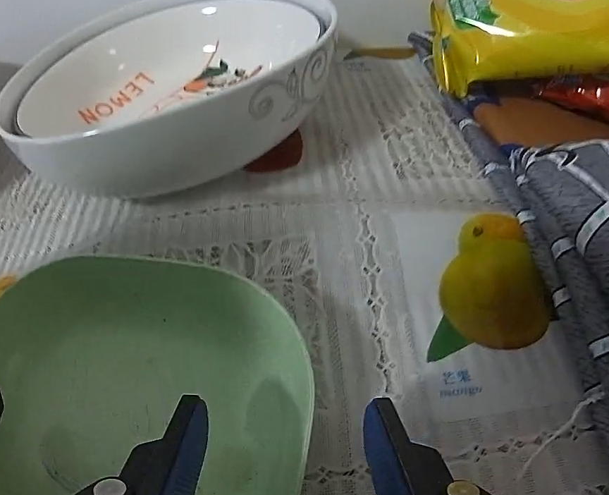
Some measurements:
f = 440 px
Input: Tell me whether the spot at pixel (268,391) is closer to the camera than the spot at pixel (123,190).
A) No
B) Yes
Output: B) Yes
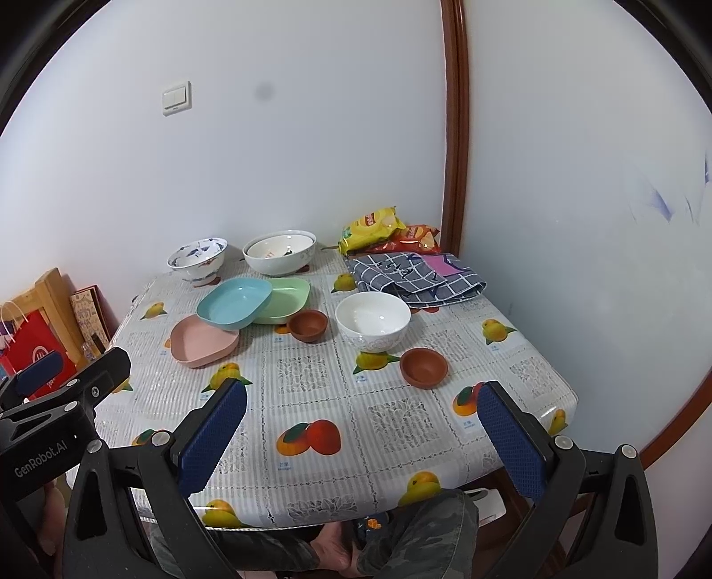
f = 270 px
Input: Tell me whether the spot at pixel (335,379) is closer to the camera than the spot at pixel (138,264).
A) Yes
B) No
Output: A) Yes
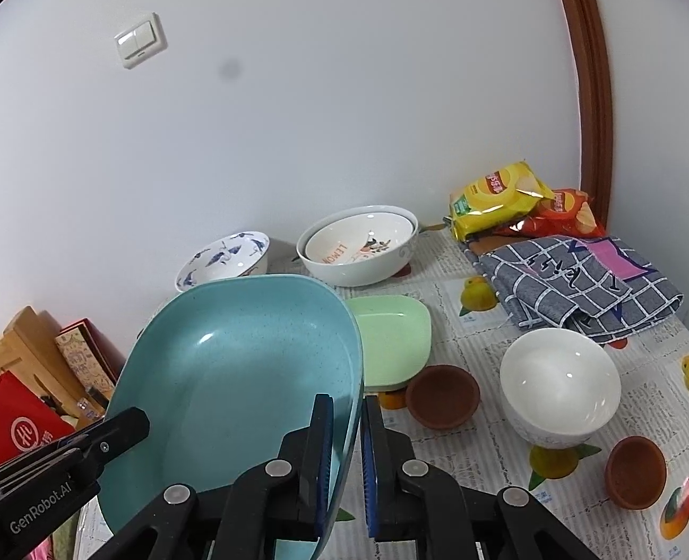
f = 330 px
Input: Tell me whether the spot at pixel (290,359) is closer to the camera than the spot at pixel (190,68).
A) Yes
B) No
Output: A) Yes
